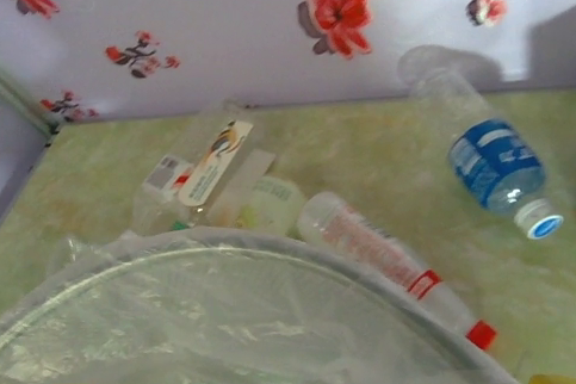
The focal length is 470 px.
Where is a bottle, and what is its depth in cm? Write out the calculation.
Pixel: (329, 225)
Edge pixels: (303, 207), (469, 309)
Size in the image = sqrt((469 - 303)^2 + (309 - 207)^2) = 195 px
Actual size: about 17.6 cm
Depth = focal length * actual size / size in the image = 470 * 17.6 / 195 = 42.4 cm
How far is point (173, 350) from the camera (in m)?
0.216
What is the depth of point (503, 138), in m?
0.418
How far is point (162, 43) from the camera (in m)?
0.626
